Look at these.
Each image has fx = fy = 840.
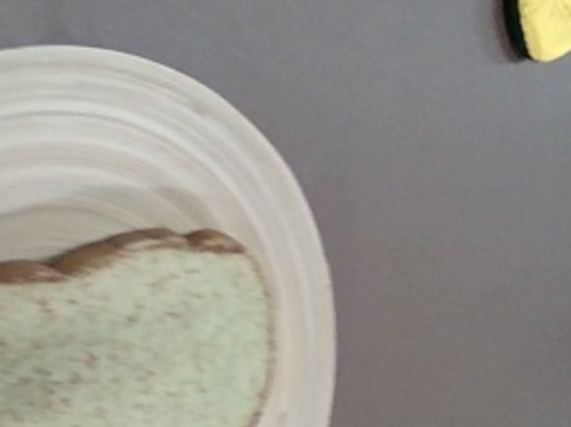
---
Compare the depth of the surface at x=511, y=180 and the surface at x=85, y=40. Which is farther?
The surface at x=511, y=180 is deeper.
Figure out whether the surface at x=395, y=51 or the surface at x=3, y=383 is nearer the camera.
It looks like the surface at x=3, y=383 is nearer.
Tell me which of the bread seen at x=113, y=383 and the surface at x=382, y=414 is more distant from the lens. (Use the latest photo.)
The farther one is the surface at x=382, y=414.
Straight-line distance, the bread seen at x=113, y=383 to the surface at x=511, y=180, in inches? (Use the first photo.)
I get 14.7 inches.
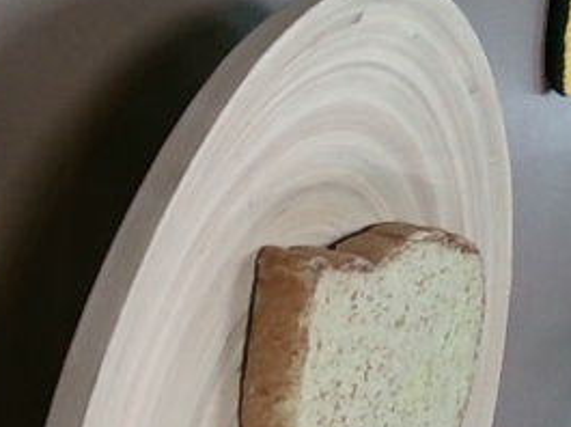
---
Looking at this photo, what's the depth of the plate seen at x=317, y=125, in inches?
9.2 inches from the camera.
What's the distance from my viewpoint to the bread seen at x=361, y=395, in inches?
Somewhere near 10.5 inches.
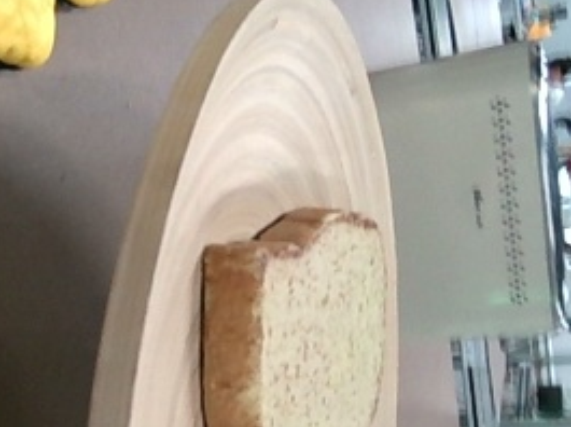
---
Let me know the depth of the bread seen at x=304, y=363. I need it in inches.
Roughly 9.3 inches from the viewpoint.
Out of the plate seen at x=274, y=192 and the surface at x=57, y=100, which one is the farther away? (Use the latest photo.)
That would be the surface at x=57, y=100.
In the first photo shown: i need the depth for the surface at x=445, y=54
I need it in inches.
Roughly 20.9 inches.
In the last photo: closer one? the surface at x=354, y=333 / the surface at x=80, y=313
The surface at x=354, y=333.
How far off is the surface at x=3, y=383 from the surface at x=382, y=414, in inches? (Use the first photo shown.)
My estimate is 11.7 inches.
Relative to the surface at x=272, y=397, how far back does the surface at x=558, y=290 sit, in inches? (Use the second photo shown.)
21.0 inches behind.
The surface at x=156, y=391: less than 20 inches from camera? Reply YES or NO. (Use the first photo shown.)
YES
